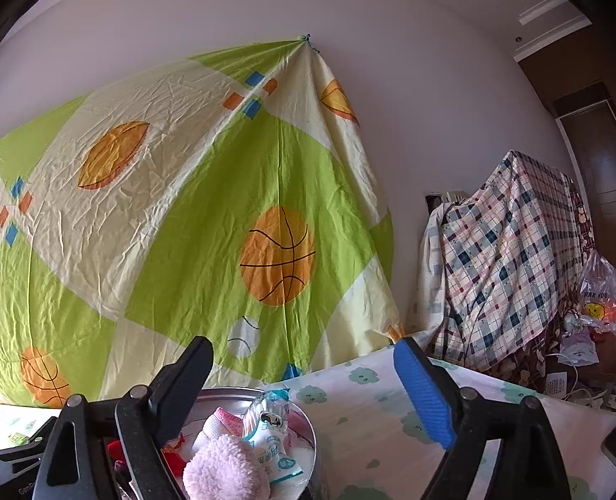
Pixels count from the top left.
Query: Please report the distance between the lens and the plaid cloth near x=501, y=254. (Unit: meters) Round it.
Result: The camera is 0.43 m from the plaid cloth near x=501, y=254.
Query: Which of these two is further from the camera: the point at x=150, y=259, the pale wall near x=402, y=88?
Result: Farther: the pale wall near x=402, y=88
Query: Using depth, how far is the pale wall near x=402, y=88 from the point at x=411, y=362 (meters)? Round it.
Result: Looks like 0.76 m.
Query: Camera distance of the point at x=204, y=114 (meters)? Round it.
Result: Approximately 0.40 m.
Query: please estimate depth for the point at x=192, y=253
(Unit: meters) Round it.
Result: Approximately 0.39 m.
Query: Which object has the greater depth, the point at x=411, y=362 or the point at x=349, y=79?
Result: My answer is the point at x=349, y=79.
